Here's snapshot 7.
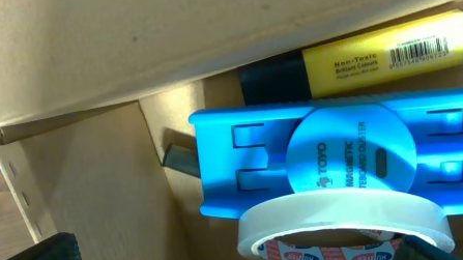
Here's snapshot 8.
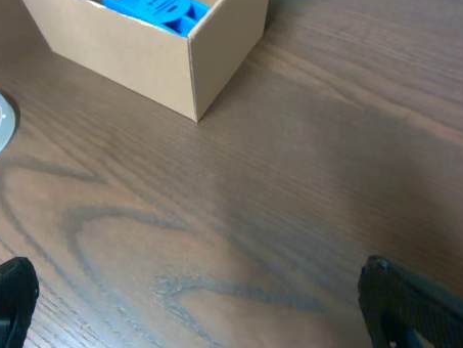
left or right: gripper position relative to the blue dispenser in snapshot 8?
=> Right.
